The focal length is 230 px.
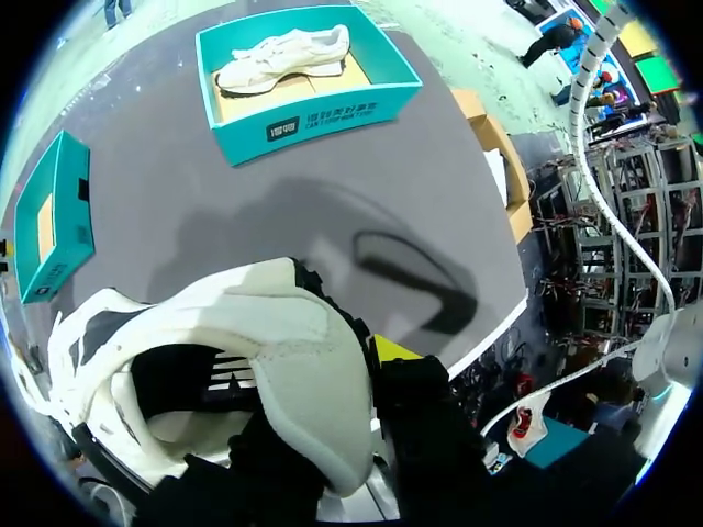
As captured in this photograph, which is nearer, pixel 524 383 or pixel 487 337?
pixel 487 337

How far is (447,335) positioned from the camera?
50.3cm

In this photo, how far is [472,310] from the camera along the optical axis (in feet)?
1.738

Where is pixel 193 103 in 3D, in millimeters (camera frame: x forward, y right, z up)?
(341, -360, 330)

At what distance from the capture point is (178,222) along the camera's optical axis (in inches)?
13.44

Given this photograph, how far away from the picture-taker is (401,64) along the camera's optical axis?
1.127 feet

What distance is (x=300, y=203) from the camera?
0.412 metres

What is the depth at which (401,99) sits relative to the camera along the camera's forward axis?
0.377 meters

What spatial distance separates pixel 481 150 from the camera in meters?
0.564

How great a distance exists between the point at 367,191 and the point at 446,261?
23.8cm

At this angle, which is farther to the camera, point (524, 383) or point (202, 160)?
point (524, 383)

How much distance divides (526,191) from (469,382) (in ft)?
4.529

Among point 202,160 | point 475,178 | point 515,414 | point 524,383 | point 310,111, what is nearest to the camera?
point 310,111

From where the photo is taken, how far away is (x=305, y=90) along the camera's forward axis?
0.412 m

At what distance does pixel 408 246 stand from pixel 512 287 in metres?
0.398

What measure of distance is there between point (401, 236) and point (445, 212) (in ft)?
0.439

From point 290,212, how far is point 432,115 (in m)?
0.439

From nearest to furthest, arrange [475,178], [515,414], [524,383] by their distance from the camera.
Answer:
[475,178]
[515,414]
[524,383]

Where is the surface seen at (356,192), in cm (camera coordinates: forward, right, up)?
(44.4, -0.1, 11.7)

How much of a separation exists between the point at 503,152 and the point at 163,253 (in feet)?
5.459

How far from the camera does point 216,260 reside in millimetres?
364

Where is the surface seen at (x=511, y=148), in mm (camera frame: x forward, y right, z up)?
(1174, 1016, 683)
